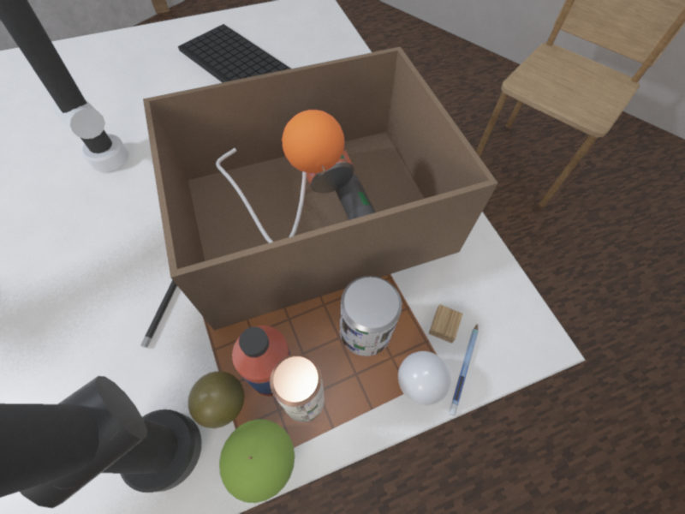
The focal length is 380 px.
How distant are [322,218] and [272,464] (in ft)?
1.237

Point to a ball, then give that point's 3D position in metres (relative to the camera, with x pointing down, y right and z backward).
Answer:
[216, 399], at (0.166, -0.147, -0.446)

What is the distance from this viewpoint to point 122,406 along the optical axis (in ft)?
1.079

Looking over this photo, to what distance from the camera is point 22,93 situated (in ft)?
2.620

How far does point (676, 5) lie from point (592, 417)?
4.889 ft

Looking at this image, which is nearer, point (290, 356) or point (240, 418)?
point (290, 356)

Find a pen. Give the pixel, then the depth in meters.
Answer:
[158,315], 0.553 meters

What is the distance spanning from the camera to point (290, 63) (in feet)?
2.838

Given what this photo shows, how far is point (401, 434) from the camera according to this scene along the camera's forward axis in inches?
19.34

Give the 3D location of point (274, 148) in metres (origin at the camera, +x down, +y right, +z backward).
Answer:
(-0.196, -0.123, -0.695)

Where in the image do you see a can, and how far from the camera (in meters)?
(368,314), 0.453 meters

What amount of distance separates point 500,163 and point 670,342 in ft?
3.446

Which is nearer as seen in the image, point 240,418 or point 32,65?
point 240,418

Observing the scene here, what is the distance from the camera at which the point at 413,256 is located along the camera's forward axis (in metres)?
0.578

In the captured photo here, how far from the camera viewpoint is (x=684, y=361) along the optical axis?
58.00 inches

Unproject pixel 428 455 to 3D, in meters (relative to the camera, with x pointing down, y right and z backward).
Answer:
(0.671, 0.291, -1.298)

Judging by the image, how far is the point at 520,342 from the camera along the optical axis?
0.555 meters

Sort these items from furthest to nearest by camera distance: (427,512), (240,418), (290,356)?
(427,512)
(240,418)
(290,356)

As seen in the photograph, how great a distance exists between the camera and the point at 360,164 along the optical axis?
2.340 ft

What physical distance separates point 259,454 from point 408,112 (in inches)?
21.39
